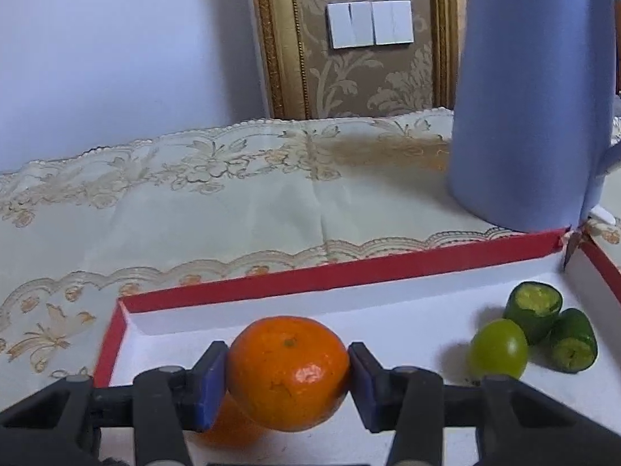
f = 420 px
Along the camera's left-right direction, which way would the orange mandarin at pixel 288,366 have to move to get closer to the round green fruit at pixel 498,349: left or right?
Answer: right
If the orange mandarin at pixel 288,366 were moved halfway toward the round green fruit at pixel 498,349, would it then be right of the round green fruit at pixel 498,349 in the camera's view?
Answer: no
